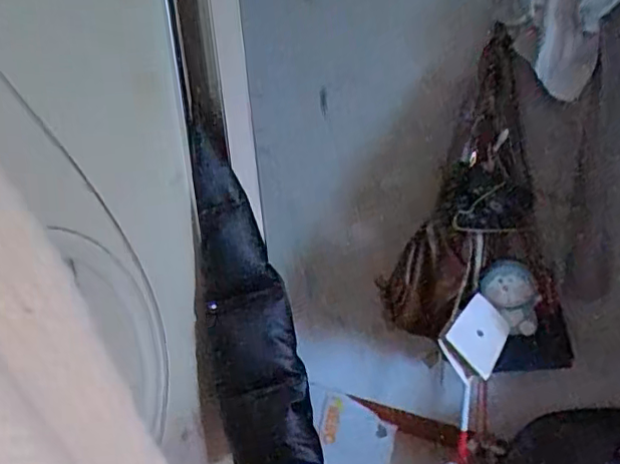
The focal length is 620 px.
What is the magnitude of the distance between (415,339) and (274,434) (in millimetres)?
1023

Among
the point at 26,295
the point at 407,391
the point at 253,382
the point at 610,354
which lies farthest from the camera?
the point at 407,391

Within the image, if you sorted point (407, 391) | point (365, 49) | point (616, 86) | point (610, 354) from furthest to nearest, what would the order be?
point (407, 391) > point (610, 354) > point (616, 86) > point (365, 49)

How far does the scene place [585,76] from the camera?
1.501 m

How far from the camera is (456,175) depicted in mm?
1654

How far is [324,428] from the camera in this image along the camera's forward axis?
2.022m

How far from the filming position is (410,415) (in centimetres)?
202.2

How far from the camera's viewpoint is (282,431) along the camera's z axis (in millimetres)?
890

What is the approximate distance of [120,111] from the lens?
1.900 feet

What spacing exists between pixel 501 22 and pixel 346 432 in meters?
1.353

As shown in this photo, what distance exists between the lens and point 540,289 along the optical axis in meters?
1.660

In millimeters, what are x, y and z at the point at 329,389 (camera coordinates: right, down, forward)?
(65, 537, 2075)

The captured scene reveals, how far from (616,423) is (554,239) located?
489 mm

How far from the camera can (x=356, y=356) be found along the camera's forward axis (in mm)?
2003

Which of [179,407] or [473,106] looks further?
[473,106]

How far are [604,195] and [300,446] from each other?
3.522 ft

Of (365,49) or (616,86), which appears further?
(616,86)

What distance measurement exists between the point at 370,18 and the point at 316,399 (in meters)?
1.356

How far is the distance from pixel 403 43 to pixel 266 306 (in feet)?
2.109

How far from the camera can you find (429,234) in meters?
1.674

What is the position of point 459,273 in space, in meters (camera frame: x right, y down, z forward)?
(0.391, 0.113, 1.675)

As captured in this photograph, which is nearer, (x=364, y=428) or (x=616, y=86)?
(x=616, y=86)

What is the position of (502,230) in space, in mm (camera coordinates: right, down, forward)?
(485, 3, 1642)
